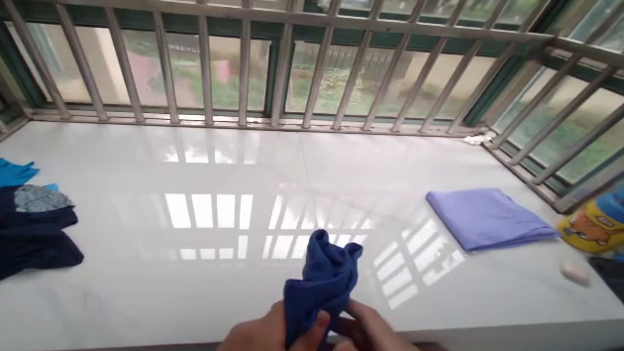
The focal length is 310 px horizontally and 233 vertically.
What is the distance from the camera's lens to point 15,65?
2.366ft

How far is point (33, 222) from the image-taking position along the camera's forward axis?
54.1 cm

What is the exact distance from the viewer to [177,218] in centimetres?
143.9

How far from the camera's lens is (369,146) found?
1103mm

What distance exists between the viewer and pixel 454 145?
3.549ft

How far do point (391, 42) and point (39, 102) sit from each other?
3.519 ft

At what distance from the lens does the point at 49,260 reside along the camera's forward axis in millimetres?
523

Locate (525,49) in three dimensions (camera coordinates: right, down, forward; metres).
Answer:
(0.621, -0.487, 0.873)

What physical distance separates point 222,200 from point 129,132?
23.43 inches

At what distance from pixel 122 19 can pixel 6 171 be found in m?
0.531

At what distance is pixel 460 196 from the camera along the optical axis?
2.607ft

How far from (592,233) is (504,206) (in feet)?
0.523

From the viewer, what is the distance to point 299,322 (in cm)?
27.8

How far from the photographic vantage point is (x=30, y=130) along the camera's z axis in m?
0.873

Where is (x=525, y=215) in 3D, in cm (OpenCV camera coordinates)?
(49.8, 11.8, 78.0)

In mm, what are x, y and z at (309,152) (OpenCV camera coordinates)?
(-13, -114, 1106)
